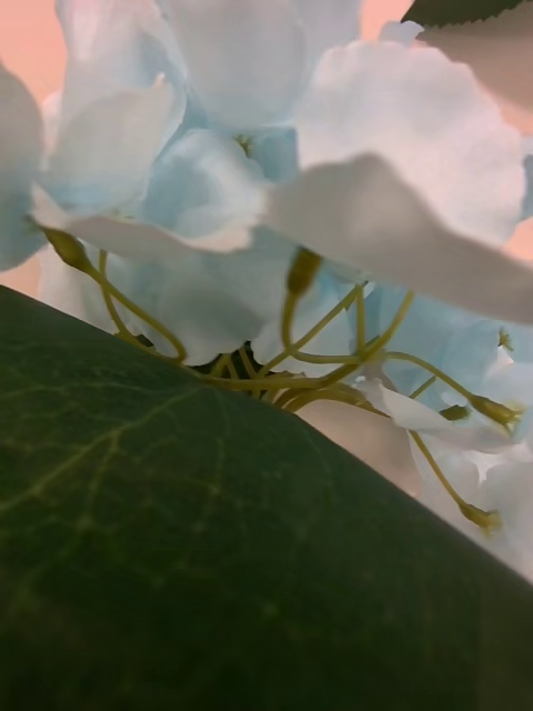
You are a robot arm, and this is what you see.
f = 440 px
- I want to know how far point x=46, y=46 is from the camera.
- 19cm
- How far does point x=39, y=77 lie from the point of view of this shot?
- 19cm
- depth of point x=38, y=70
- 19cm
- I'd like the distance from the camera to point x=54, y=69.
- 18cm
